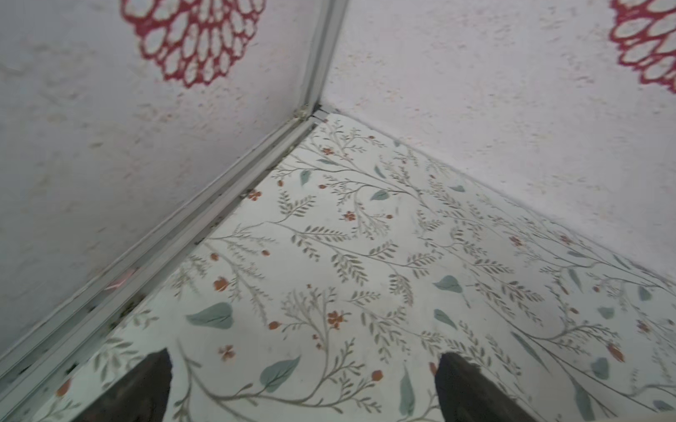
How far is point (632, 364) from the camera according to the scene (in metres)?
0.31

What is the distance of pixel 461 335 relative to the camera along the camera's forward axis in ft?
0.87

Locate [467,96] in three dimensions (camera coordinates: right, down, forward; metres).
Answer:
(0.183, -0.155, 0.430)

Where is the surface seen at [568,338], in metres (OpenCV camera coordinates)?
(0.222, 0.117, 0.307)

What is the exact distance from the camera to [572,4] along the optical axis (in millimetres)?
348

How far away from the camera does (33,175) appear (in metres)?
0.15

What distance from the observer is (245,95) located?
0.33 m

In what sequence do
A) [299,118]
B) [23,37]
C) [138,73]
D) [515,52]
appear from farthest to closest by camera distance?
[299,118]
[515,52]
[138,73]
[23,37]

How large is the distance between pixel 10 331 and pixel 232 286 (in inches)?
6.22

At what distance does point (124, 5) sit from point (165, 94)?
0.217 feet

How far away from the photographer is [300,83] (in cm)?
45.8

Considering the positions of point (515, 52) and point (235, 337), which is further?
point (515, 52)

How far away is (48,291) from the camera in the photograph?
0.19 meters

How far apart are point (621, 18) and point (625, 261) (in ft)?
0.94

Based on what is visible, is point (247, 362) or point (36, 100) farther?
point (247, 362)

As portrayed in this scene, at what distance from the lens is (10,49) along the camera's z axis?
115 mm

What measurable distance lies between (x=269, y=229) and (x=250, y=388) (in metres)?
0.13

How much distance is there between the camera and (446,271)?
0.31m

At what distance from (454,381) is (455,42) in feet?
1.39

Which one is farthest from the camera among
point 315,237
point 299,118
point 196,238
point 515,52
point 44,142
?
point 299,118

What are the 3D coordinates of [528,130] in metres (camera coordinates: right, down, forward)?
(0.264, -0.106, 0.431)

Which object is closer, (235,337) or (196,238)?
(235,337)

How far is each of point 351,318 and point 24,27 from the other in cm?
26.2
